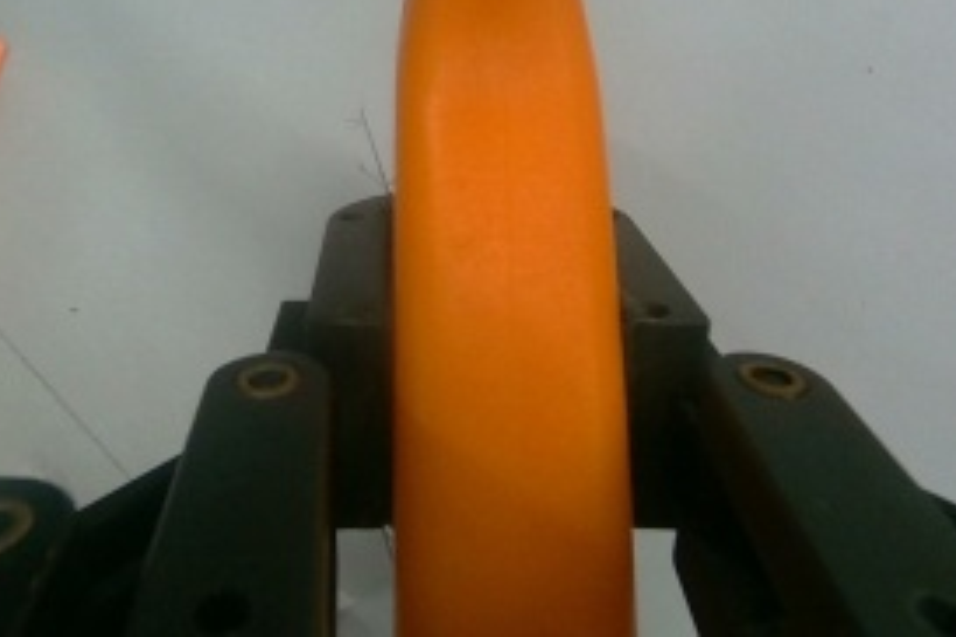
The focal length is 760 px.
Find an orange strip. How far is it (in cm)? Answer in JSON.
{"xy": [513, 411], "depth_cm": 7.4}
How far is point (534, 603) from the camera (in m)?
0.069
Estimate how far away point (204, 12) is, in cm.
21.9
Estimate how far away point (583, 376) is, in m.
0.075
